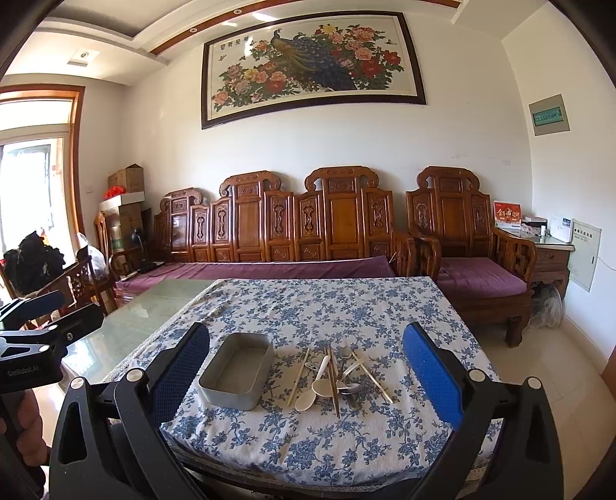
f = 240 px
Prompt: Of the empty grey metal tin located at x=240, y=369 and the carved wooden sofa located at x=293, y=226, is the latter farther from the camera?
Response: yep

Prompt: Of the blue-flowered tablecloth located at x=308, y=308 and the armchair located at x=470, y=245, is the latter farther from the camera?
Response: yep

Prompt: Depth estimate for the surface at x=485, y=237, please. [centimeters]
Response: 138.3

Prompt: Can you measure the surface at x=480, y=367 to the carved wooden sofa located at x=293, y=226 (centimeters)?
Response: 147.0

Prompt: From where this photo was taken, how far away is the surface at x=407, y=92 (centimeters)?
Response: 131.7

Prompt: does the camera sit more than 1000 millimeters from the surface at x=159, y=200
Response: yep

